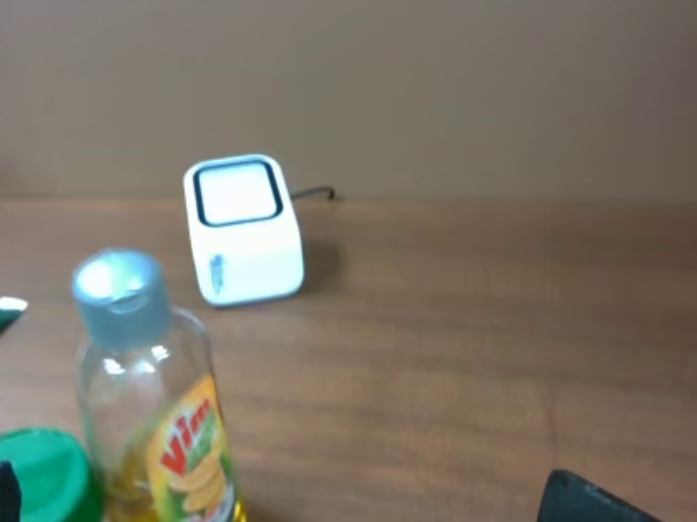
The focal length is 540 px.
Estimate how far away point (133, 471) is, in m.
0.215
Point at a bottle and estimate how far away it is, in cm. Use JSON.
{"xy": [153, 421], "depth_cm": 20.4}
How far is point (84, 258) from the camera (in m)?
0.565
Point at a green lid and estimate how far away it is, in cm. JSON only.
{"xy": [42, 451], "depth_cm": 23.0}
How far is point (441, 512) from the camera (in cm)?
28.1
